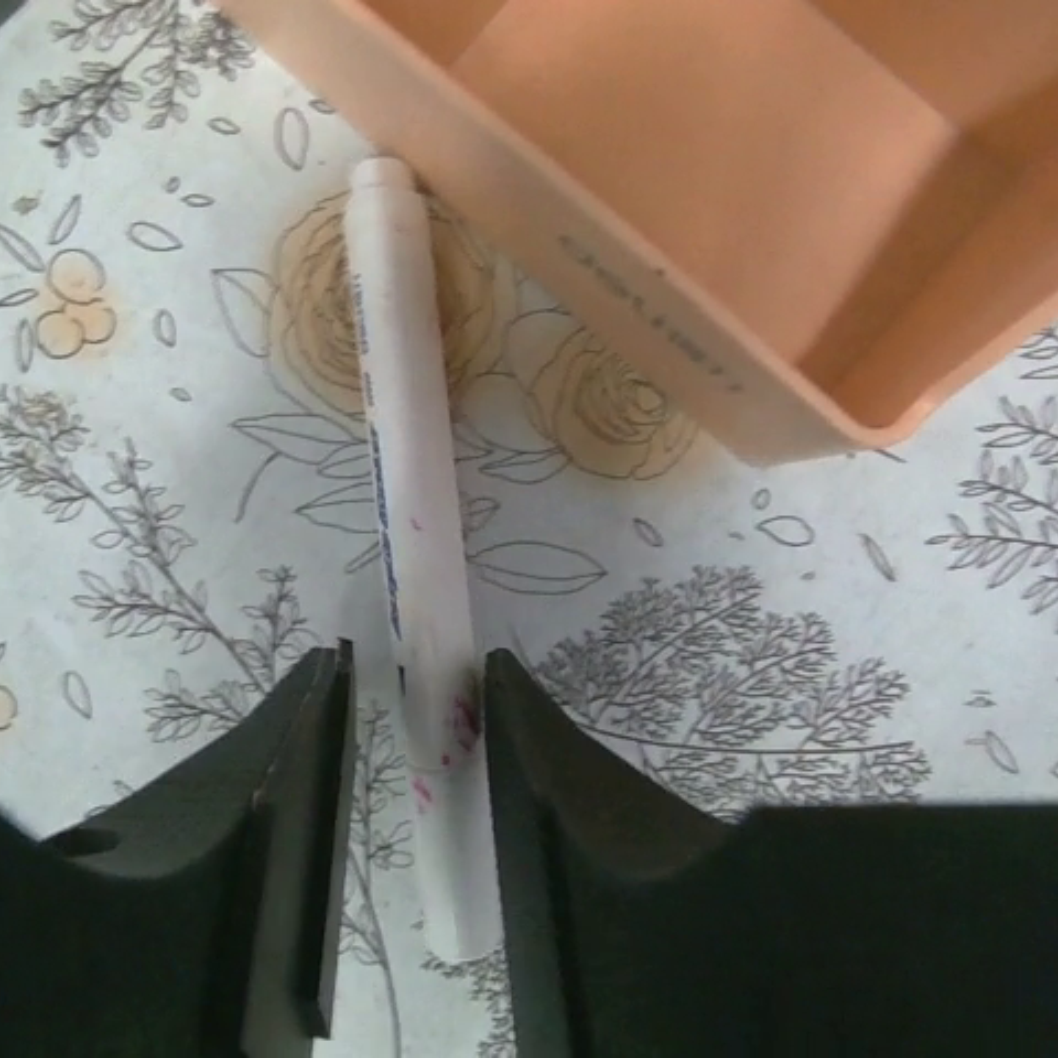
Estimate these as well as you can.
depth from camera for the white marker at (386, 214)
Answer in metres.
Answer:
~0.145 m
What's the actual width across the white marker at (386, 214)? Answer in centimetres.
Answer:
~1.2 cm
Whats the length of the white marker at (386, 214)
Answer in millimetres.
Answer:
~127 mm
